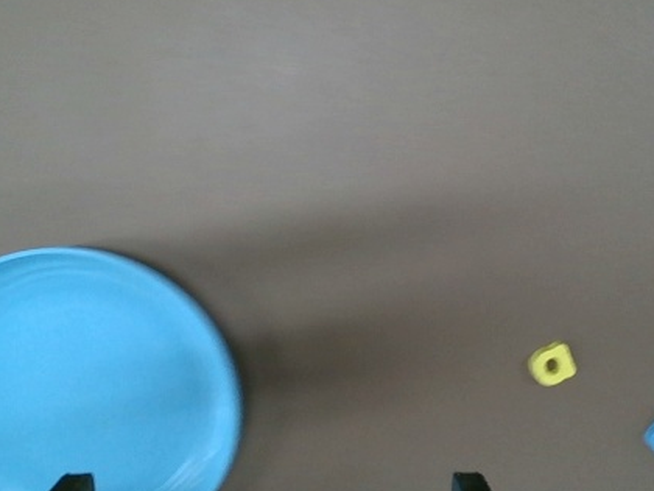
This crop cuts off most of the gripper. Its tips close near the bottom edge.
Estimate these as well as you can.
What direction, left or right, puts the gripper in line with the blue plate near (x=50, y=363)?
=> left
How far should I advance the hand so its fingertips are level with the blue plate near (x=50, y=363), in millimetres?
=> around 203mm
